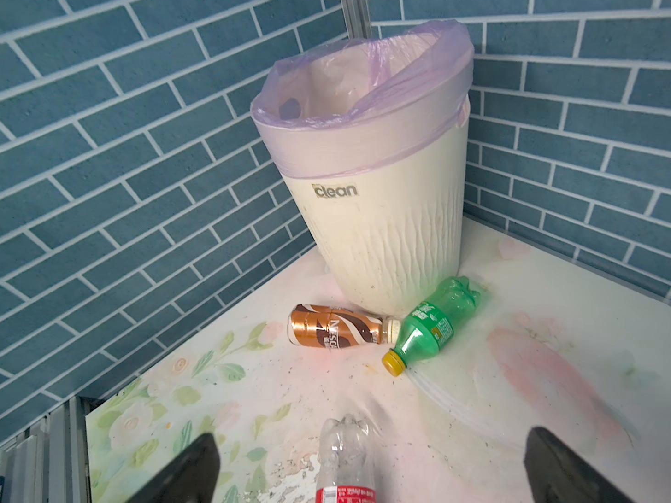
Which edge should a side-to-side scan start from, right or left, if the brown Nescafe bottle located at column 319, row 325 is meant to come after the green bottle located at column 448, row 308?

right

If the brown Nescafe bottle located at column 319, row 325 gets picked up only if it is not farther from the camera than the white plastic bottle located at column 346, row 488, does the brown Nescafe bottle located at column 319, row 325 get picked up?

no

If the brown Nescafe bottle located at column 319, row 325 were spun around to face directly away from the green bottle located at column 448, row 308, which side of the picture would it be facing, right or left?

left

